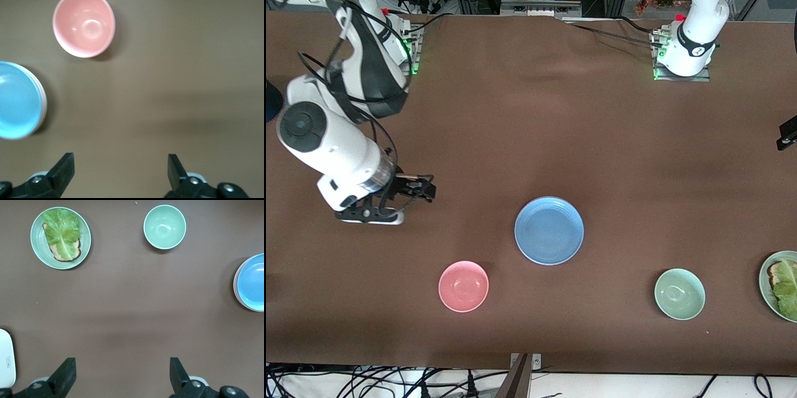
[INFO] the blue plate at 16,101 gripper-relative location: Left 29.9 cm; up 2.5 cm; forward 26.9 cm
